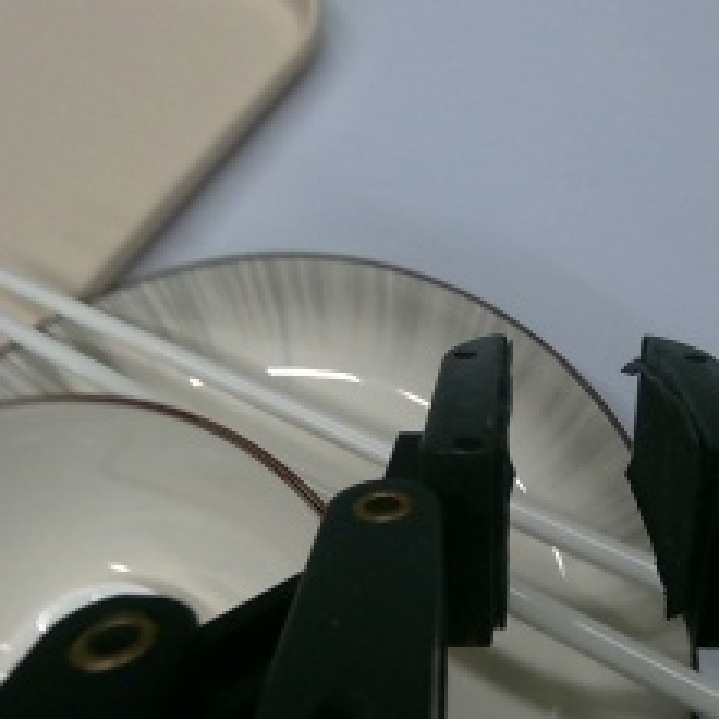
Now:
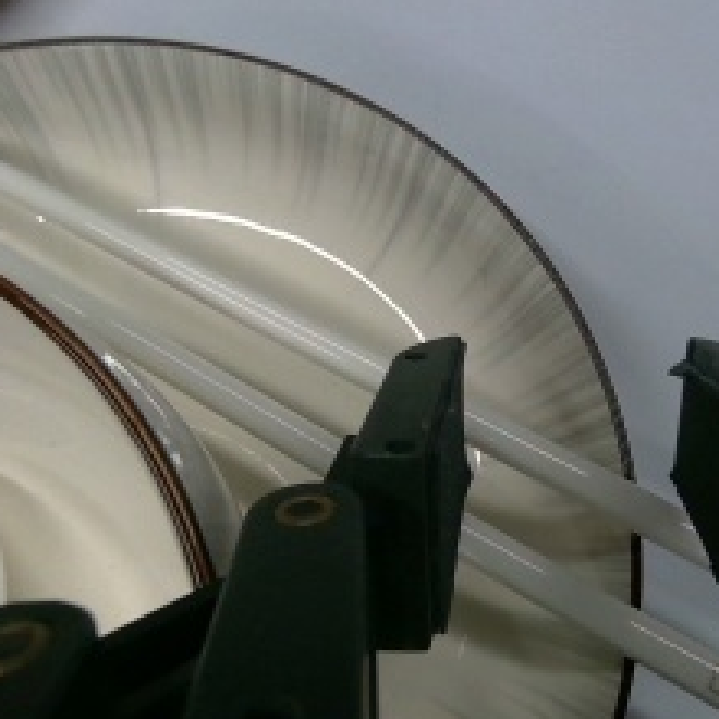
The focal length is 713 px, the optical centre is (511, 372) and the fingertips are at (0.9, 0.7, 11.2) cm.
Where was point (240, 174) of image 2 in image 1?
[350, 344]
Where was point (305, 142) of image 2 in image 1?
[402, 318]
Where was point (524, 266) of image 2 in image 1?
[581, 404]
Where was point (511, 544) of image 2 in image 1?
[591, 623]
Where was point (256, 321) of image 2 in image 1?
[353, 445]
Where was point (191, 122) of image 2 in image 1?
[315, 309]
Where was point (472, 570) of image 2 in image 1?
[561, 646]
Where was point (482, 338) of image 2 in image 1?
[549, 462]
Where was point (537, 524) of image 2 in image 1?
[611, 610]
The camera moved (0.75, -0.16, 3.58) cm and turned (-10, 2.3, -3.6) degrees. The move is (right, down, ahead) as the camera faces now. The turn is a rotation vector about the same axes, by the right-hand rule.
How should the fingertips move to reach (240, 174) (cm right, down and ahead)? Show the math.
In image 1: (350, 344)
Lens distortion: small
Corrected for the turn = (350, 344) rotated by (10, -2.3, 3.6) degrees = (321, 205)
Parallax in x = 321 - 240 = 81 px
Pixels from centre = 321 - 511 = -190 px
Depth = (focal length · move right - pixels from centre · move ahead) / parallax = (713 · 0.75 - (-190) · 3.58) / 81 = (534.75 - (-680.2)) / 81 = 1214.95 / 81 = 15.0 cm
Right of the camera = (x - centre x) · depth / focal length = (240 - 511) · 15.0 / 713 = -5.7 cm
Down from the camera = (y - centre y) · depth / focal length = (174 - 372) · 15.0 / 713 = -4.2 cm
Offset = (right, down, depth) - fingertips = (-5.7, -4.2, 15.0) - (0.9, 0.7, 11.2) = (-6.6, -4.9, 3.8) cm
Would closing now pinch that exact spot? no
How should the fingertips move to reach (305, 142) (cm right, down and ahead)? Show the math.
In image 1: (402, 318)
Lens distortion: small
Corrected for the turn = (402, 318) rotated by (10, -2.3, 3.6) degrees = (376, 181)
Parallax in x = 376 - 305 = 71 px
Pixels from centre = 376 - 511 = -135 px
Depth = (focal length · move right - pixels from centre · move ahead) / parallax = (713 · 0.75 - (-135) · 3.58) / 71 = (534.75 - (-483.3)) / 71 = 1018.05 / 71 = 14.3 cm
Right of the camera = (x - centre x) · depth / focal length = (305 - 511) · 14.3 / 713 = -4.1 cm
Down from the camera = (y - centre y) · depth / focal length = (142 - 372) · 14.3 / 713 = -4.6 cm
Offset = (right, down, depth) - fingertips = (-4.1, -4.6, 14.3) - (0.9, 0.7, 11.2) = (-5.0, -5.3, 3.1) cm
Would closing now pinch that exact spot? no
